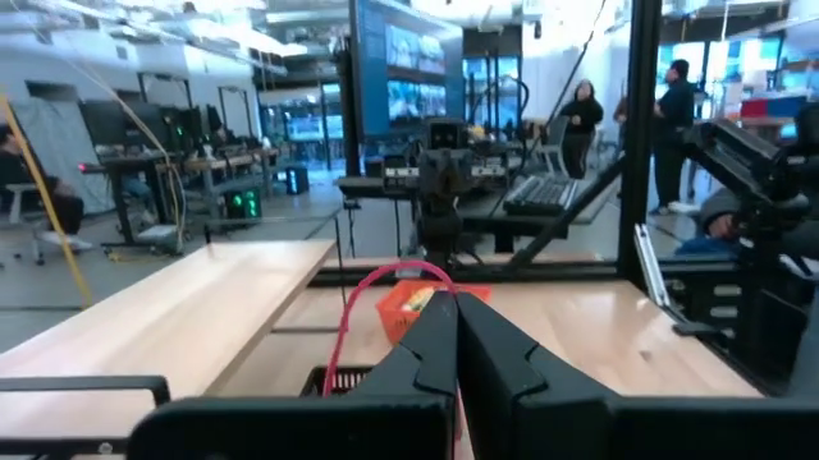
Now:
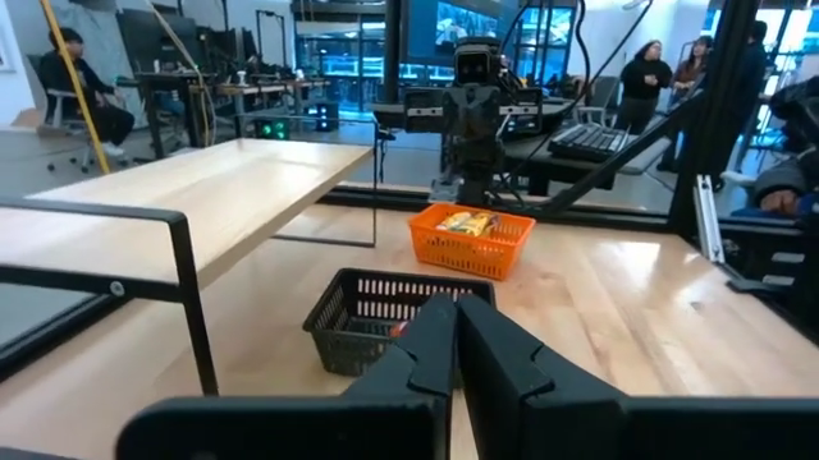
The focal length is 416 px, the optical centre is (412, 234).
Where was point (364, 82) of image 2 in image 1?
[330, 142]
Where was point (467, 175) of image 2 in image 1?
[429, 247]
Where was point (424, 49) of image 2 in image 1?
[378, 126]
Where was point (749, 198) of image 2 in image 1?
[697, 226]
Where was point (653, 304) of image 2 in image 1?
[606, 359]
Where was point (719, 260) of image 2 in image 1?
[665, 303]
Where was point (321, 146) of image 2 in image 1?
[291, 245]
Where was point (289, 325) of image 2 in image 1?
hidden
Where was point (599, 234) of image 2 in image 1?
[557, 289]
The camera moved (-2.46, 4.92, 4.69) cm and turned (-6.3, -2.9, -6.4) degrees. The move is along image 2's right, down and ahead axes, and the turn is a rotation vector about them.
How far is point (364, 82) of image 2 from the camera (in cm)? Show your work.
In image 1: (330, 142)
Lens distortion: small
With the camera's turn undone = (330, 142) rotated by (6.3, 2.9, 6.4) degrees = (363, 86)
Disparity in y = 86 - 82 = 4 px, too small to triangulate
Depth: about 404.2 cm
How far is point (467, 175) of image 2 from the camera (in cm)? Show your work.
In image 1: (429, 247)
Lens distortion: small
With the camera's turn undone = (429, 247) rotated by (6.3, 2.9, 6.4) degrees = (451, 204)
Disparity in y = 204 - 175 = 29 px
Pixels from centre = 204 - 234 = -30 px
Depth = (focal length * move down - pixels from centre * move ahead) / disparity = (416 * 4.92 - (-30) * 4.69) / 29 = (2046.72 - (-140.7)) / 29 = 2187.42 / 29 = 75.4 cm
